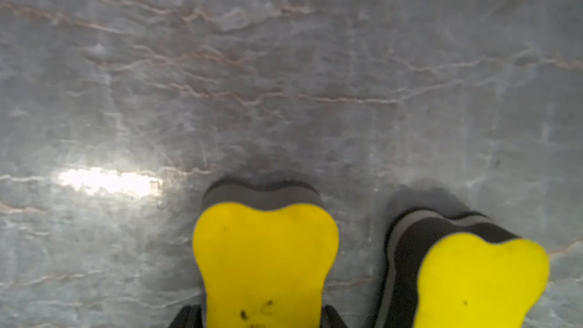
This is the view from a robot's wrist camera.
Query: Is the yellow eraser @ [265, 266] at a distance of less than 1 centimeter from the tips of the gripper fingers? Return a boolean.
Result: false
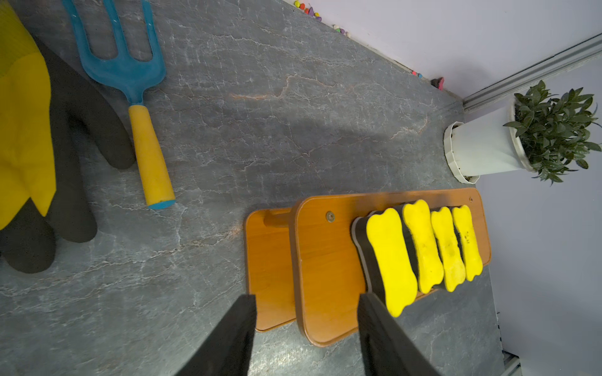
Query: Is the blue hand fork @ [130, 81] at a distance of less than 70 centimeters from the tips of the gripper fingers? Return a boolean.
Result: true
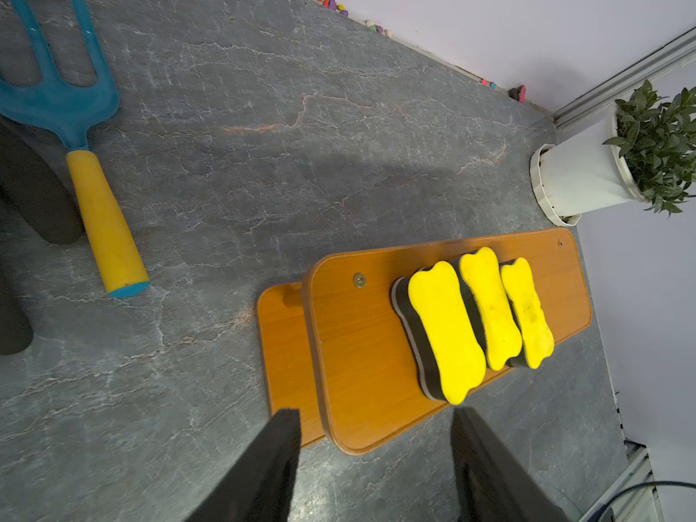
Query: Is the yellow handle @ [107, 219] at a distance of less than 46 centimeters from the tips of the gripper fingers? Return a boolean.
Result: true
